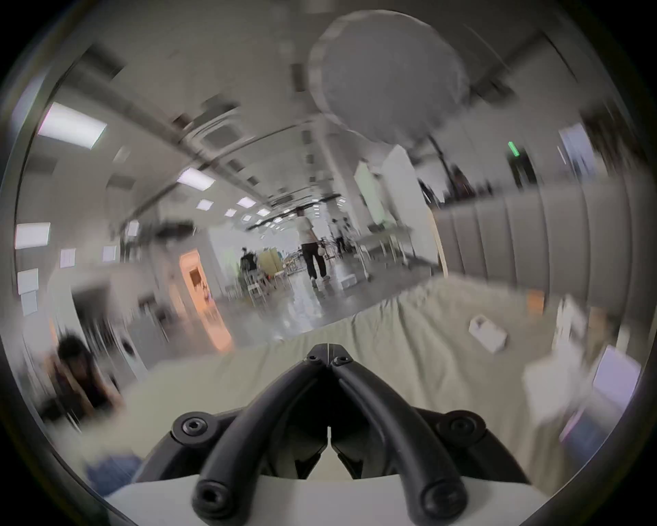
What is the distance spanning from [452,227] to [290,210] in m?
6.238

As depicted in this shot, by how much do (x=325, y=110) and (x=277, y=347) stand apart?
1.311 m

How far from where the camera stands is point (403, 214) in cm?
316.4

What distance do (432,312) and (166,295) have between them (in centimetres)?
794.2

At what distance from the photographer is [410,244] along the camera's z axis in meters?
3.375

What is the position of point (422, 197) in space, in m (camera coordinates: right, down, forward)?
(1.227, -0.869, 2.274)

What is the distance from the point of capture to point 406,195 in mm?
2725

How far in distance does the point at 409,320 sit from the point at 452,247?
0.478m

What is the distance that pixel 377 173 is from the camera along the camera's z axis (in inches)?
137.49

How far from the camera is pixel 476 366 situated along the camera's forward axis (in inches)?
13.12

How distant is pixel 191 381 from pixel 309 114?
190.67 inches

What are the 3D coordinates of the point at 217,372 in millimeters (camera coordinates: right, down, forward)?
(-523, 509, 720)

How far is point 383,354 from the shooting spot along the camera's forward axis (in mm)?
547

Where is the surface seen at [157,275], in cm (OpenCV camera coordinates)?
(-619.9, 44.5, 525.4)

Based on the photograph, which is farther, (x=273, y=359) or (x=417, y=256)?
(x=417, y=256)

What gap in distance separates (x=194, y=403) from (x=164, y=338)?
234.8 centimetres

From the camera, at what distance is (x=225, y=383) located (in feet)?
2.014

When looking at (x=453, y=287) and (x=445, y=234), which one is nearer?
(x=453, y=287)

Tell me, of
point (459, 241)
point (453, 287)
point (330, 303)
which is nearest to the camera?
point (453, 287)

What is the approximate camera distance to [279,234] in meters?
6.488

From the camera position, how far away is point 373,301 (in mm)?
2125

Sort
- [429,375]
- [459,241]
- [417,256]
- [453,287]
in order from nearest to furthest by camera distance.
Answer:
[429,375] < [453,287] < [459,241] < [417,256]

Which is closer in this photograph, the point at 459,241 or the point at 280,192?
the point at 459,241
